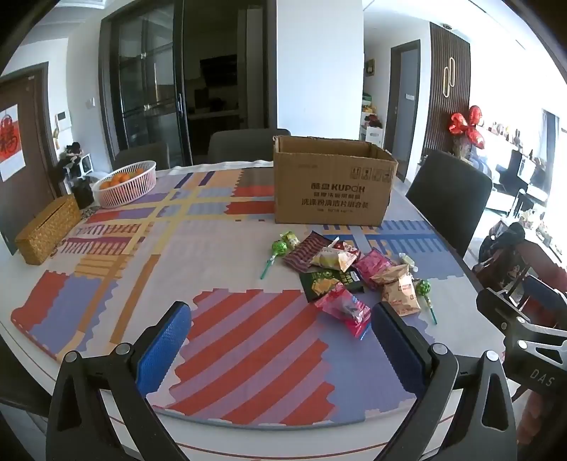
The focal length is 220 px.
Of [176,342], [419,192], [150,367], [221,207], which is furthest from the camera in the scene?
[419,192]

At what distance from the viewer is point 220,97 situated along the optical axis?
9.573 ft

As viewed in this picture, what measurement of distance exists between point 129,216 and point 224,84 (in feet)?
11.175

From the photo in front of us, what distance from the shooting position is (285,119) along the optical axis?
4.415ft

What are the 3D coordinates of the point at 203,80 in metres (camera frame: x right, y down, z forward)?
(-1.277, -2.657, 2.719)

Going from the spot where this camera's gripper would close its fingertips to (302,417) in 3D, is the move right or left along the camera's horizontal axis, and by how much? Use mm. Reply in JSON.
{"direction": "right", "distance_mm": 22}

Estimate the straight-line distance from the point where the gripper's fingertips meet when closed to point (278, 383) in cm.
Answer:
13.8

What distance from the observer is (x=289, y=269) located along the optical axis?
34.2 cm

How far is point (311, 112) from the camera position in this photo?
1312mm

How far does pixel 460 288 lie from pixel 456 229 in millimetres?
495

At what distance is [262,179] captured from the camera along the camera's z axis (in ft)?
2.112

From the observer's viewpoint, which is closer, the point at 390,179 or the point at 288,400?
the point at 288,400

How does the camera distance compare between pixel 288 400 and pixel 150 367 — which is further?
pixel 288 400

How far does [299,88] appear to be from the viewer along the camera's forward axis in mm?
1203

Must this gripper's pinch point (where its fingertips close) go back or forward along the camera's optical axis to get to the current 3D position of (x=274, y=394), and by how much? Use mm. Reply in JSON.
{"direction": "forward", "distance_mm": 59}

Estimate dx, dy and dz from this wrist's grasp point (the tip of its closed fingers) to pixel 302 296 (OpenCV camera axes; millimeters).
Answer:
(30, 43, 170)

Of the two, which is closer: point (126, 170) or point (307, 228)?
point (307, 228)

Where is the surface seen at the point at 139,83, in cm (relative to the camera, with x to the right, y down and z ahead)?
(-119.0, -133.2, 117.3)

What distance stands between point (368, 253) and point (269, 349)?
0.795 ft

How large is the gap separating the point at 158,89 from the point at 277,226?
1746 millimetres

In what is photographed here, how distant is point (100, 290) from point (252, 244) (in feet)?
1.005

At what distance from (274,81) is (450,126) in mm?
2166

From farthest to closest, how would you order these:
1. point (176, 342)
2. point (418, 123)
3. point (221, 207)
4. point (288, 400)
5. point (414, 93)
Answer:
point (414, 93) → point (418, 123) → point (221, 207) → point (288, 400) → point (176, 342)

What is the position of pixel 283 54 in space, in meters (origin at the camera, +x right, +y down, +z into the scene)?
(0.019, -1.234, 1.047)

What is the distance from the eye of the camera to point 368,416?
160 millimetres

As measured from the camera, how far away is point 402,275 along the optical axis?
10.65 inches

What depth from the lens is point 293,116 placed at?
1331 millimetres
